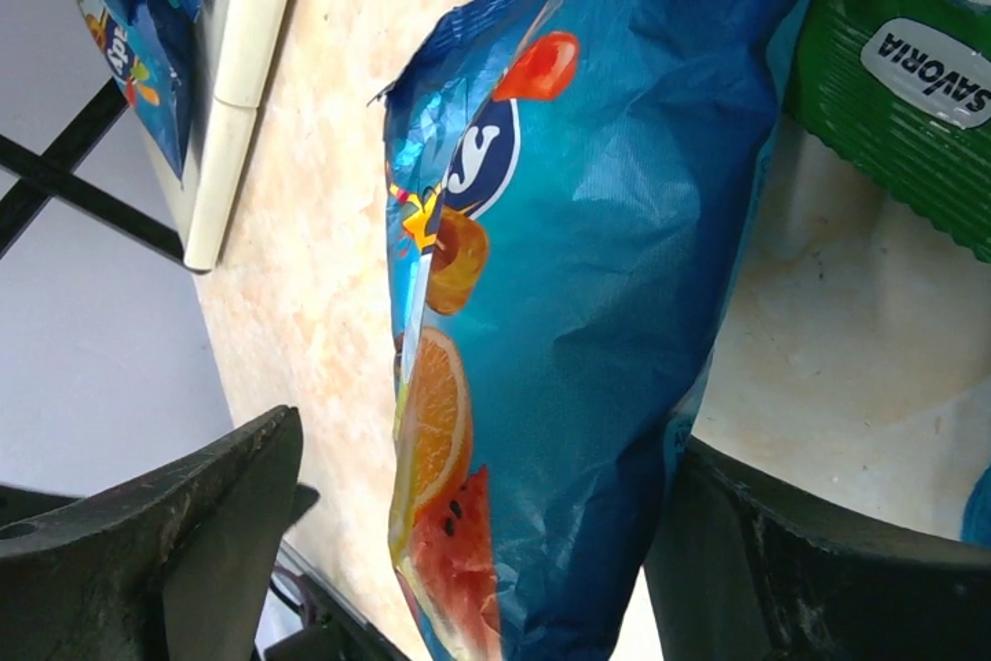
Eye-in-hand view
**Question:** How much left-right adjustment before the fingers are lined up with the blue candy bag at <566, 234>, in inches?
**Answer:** Right 0.8 inches.

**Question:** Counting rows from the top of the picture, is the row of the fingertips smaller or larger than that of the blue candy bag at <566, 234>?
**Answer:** Larger.

